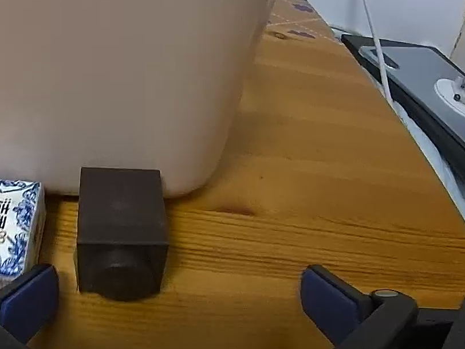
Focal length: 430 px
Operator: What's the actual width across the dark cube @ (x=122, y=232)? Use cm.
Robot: Approximately 3.2 centimetres.
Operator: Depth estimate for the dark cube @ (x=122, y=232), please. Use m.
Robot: 0.146 metres or so.
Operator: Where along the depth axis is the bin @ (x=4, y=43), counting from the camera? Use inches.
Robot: Its depth is about 5.1 inches.
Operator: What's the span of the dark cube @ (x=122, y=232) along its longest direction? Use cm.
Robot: That's around 5.2 centimetres.
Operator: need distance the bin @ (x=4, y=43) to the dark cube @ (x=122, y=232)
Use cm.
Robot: My estimate is 7.6 centimetres.
